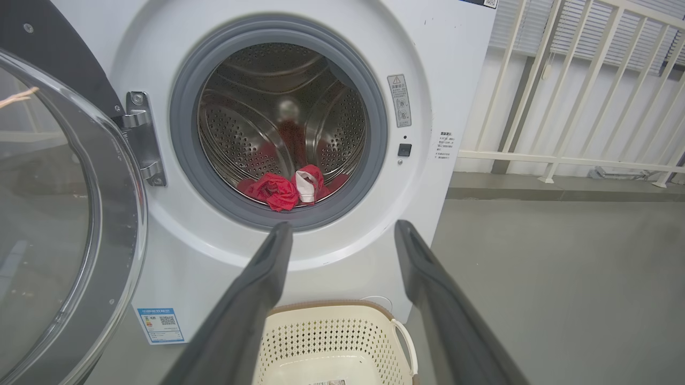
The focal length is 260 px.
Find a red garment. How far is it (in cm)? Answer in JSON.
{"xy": [272, 190], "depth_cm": 55.6}
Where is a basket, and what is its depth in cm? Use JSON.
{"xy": [332, 345], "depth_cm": 61.1}
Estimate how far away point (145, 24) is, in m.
0.321
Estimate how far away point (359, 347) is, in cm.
61.6
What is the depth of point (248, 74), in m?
0.681
